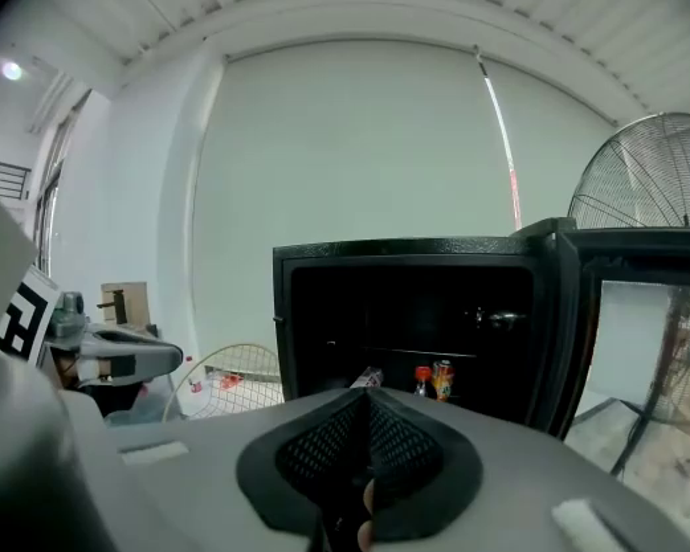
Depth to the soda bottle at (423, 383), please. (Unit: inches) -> Estimated at 12.7 in.
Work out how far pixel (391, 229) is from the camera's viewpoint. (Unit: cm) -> Roughly 87.5 cm.
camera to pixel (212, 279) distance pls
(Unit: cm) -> The camera is 96.0 cm from pixel (212, 279).
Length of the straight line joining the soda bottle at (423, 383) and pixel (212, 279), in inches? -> 42.0 in
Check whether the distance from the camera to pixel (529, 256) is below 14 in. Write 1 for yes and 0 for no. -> 1
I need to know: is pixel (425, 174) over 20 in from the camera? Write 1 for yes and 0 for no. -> 1
